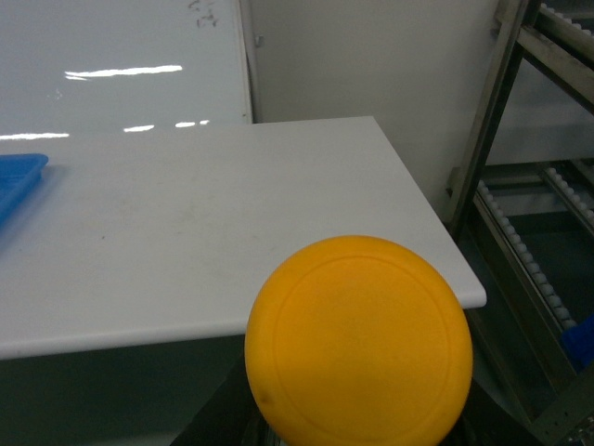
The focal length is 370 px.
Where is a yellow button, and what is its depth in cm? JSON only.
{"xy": [358, 340], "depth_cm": 6.5}
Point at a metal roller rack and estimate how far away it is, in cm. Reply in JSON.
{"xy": [544, 167], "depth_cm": 134.0}
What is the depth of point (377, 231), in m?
0.507
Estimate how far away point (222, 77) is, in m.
0.758
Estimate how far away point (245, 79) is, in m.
0.764
